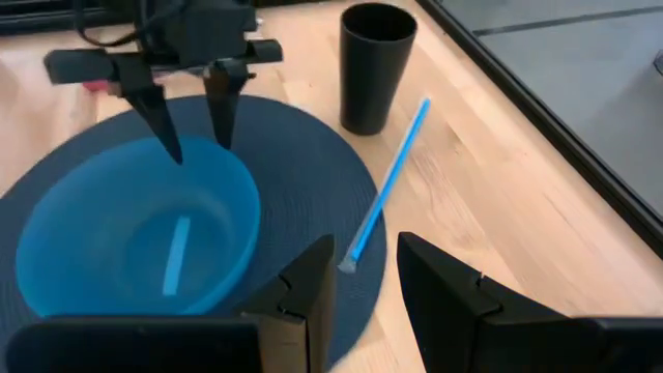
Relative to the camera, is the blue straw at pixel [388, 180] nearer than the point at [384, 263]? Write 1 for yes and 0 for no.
0
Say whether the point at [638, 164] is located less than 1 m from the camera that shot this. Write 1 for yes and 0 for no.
0
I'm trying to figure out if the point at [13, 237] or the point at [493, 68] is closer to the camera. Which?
Going with the point at [13, 237].
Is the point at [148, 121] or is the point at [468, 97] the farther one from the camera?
the point at [468, 97]
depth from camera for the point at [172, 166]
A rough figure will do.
Roughly 0.32 m from the viewpoint.
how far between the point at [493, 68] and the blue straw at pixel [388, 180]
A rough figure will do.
Best guess: 0.27 m.
